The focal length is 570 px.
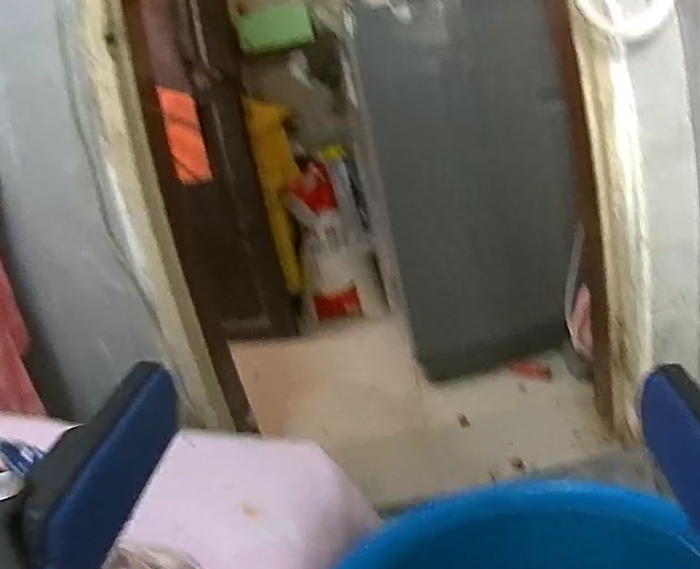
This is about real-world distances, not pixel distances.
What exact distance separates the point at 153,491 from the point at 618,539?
334mm

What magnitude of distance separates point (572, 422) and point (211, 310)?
0.704m

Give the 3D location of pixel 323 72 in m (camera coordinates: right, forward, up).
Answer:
(-0.087, 1.625, 0.634)

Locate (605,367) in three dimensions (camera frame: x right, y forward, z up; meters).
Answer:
(0.450, 0.937, -0.160)

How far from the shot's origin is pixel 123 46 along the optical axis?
2.406 feet

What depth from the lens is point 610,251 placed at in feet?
2.671

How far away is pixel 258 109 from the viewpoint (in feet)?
5.253

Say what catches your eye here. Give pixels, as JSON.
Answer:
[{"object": "doorway", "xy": [333, 50]}]

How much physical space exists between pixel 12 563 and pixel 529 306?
124.5 centimetres

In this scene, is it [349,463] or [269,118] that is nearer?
[349,463]

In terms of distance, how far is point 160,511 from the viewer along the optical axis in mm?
355

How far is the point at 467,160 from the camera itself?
3.626ft

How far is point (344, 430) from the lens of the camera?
3.991 feet

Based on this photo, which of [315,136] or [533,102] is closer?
[533,102]

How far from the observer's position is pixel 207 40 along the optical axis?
1.443m

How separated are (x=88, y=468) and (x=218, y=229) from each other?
1571mm

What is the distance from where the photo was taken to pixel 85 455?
8.2 cm

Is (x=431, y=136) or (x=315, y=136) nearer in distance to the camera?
(x=431, y=136)
